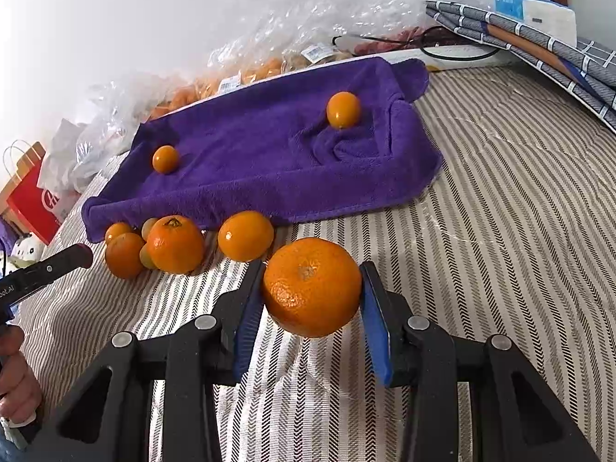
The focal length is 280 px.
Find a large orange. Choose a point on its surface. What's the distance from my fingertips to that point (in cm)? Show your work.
Where the fingertips would meet: pixel (313, 275), depth ≈ 12.9 cm
Large orange: pixel (312, 281), depth ≈ 9.8 cm
Ahead = object depth - fingertip depth = 9.8 - 12.9 = -3.1 cm
Right of the fingertips ≈ -0.1 cm
Down from the fingertips ≈ -0.6 cm
Straight-line distance = √(ahead² + right² + down²) = √((-3.1)² + (-0.1)² + (-0.6)²) = 3.2 cm
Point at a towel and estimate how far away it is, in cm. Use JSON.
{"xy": [261, 148], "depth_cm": 28.1}
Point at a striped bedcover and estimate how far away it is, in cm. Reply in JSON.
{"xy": [540, 237], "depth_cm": 12.5}
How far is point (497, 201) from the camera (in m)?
0.15
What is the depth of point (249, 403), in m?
0.11
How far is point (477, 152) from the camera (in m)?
0.19
